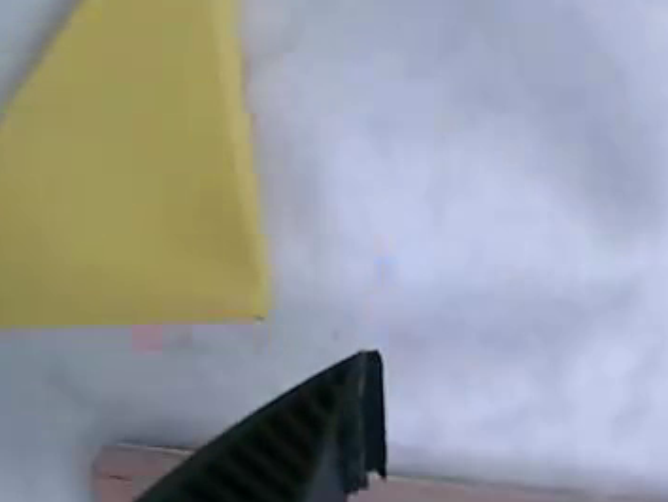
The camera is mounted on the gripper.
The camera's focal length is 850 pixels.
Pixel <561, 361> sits 6.7 in from the camera.
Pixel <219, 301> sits 6.9 in from the camera.
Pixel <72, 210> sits 6.7 in from the camera.
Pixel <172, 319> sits 7.1 in from the camera.
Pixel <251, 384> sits 7.3 in from the camera.
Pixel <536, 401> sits 6.9 in from the camera.
